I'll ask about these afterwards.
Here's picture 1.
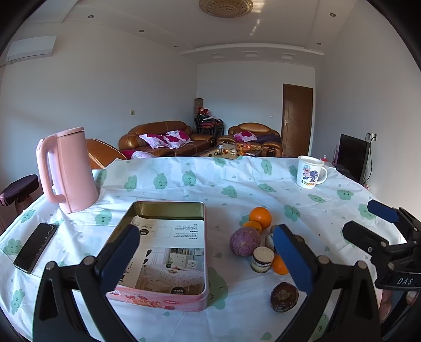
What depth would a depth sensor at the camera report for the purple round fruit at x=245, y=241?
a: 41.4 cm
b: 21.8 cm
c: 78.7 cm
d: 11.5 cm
b: 21.8 cm
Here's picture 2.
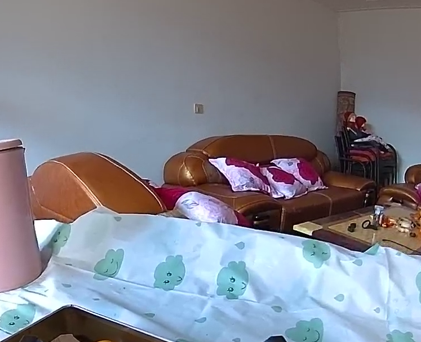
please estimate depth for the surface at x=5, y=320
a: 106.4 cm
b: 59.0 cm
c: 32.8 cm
c: 32.8 cm
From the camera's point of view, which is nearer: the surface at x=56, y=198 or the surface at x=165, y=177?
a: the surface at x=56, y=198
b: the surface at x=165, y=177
a: the surface at x=56, y=198
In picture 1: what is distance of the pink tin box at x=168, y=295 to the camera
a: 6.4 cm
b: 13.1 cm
b: 13.1 cm
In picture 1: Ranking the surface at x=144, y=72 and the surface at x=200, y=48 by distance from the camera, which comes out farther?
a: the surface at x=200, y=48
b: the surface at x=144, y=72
a: the surface at x=200, y=48
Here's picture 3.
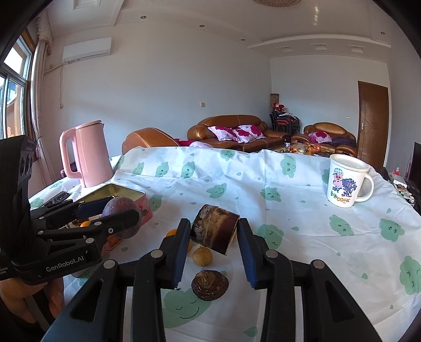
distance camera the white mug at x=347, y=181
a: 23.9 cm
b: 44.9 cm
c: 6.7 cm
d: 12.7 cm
a: 23.9 cm
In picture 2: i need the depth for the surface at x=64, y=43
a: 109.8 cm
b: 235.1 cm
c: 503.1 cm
b: 235.1 cm
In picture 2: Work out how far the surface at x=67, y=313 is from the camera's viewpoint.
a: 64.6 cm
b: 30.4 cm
b: 30.4 cm
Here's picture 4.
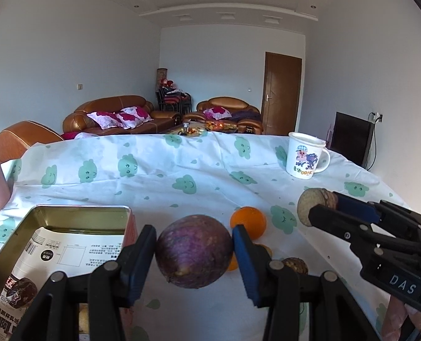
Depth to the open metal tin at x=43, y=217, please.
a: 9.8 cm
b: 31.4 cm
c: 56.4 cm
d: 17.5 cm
d: 17.5 cm
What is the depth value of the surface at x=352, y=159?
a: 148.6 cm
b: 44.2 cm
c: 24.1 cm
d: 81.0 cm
a: 148.6 cm
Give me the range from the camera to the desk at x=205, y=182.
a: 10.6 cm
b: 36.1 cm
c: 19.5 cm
b: 36.1 cm
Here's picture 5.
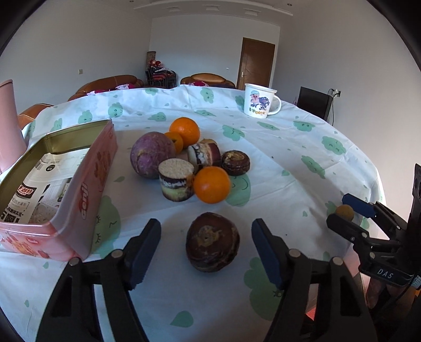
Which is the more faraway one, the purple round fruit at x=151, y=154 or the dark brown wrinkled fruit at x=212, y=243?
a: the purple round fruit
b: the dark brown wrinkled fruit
a: the purple round fruit
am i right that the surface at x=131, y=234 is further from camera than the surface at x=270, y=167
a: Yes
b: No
b: No
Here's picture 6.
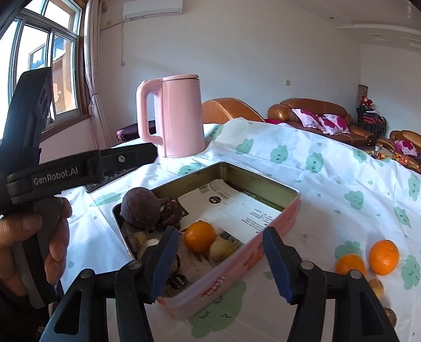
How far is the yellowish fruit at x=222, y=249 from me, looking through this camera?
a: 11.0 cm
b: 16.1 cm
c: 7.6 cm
b: 16.1 cm
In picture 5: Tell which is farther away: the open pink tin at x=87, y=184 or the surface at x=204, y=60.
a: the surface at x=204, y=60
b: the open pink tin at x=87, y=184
a: the surface at x=204, y=60
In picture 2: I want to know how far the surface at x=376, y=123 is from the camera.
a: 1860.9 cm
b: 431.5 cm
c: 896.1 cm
b: 431.5 cm
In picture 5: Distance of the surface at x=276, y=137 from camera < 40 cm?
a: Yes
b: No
a: Yes
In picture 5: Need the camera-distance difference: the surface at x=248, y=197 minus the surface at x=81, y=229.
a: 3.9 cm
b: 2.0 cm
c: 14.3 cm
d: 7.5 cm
d: 7.5 cm
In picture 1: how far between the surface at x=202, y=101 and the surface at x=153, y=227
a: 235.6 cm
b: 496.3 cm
b: 496.3 cm
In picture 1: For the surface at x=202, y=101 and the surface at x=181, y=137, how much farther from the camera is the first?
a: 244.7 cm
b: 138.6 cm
b: 138.6 cm
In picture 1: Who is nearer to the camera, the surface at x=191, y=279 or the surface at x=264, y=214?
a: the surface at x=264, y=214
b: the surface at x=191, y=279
b: the surface at x=191, y=279
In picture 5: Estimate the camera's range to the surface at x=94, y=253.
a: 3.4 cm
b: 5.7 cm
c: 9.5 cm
c: 9.5 cm
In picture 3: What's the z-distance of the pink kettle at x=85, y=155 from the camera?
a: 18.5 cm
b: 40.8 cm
b: 40.8 cm
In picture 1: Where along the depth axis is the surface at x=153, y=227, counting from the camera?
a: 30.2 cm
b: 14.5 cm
a: 30.2 cm
